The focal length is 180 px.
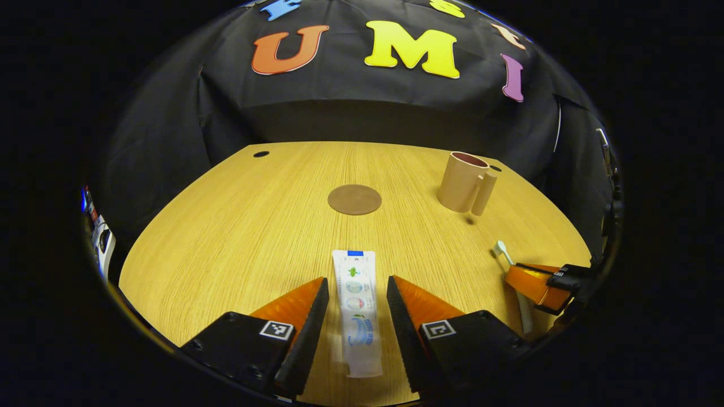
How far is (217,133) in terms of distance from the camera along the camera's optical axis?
480mm

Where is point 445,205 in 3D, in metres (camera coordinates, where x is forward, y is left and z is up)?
(0.297, -0.153, 0.007)

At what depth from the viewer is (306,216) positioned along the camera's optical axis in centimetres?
25.8

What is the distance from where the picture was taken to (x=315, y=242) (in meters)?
0.218

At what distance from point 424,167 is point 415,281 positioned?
0.353 metres

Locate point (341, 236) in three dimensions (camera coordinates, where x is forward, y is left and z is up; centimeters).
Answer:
(23.0, 2.3, -3.9)

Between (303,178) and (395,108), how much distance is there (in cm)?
41.2

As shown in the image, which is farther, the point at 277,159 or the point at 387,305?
the point at 277,159

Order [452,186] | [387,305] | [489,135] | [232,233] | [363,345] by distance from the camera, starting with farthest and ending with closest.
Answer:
[489,135], [452,186], [232,233], [387,305], [363,345]

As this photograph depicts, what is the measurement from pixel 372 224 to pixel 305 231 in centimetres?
9.2

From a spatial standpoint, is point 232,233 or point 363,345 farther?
point 232,233

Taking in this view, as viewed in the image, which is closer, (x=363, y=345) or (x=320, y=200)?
(x=363, y=345)

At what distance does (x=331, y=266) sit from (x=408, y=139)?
1.840 ft

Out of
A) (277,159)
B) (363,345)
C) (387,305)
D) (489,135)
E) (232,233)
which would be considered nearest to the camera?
(363,345)

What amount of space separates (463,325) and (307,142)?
641mm

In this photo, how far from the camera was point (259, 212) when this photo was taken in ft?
0.845

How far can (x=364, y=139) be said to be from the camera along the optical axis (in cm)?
57.6

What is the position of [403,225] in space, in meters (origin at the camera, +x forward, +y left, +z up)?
(0.252, -0.062, -0.027)

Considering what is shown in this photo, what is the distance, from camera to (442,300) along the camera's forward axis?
102mm

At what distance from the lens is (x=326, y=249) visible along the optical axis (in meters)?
0.211

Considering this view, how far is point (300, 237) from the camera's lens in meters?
0.223

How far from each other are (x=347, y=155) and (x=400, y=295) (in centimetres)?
43.8

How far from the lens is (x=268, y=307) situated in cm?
9.0
